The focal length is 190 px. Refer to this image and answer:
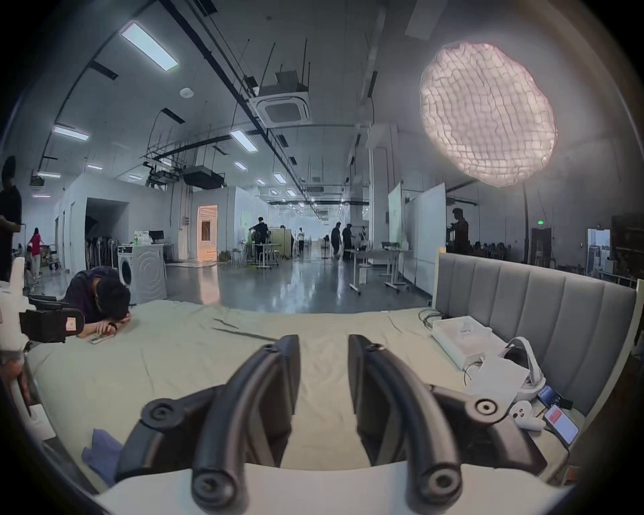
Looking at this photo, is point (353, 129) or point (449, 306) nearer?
point (449, 306)

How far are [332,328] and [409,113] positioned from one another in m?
6.489

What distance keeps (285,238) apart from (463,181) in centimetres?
783.8

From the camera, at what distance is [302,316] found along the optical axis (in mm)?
1023

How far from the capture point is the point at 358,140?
19.752ft

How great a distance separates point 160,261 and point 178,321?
2.108m

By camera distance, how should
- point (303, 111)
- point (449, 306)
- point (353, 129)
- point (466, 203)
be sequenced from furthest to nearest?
1. point (466, 203)
2. point (353, 129)
3. point (303, 111)
4. point (449, 306)

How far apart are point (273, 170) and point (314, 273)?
4.993 m

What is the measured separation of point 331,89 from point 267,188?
4.893 metres

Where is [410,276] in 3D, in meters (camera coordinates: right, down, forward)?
(1.915, 0.411, 3.844)

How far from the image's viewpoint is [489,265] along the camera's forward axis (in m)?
0.617

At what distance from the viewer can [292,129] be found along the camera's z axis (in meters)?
5.900

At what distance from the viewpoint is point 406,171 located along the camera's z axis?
607.5 cm

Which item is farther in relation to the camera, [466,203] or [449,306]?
[466,203]

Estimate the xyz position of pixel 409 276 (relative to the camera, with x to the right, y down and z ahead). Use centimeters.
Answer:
(191.9, 40.7, 388.6)

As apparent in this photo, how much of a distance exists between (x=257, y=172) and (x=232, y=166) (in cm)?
111.3

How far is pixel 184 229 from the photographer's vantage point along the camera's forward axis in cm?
644.6

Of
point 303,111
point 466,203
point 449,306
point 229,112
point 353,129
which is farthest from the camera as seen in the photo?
point 466,203

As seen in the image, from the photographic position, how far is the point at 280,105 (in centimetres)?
260.9

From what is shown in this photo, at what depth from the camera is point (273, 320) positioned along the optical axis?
3.109 ft

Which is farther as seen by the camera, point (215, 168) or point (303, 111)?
point (215, 168)

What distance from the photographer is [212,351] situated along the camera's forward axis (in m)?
0.593

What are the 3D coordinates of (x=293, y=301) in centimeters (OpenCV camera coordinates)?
(-42.1, 66.8, 282.6)
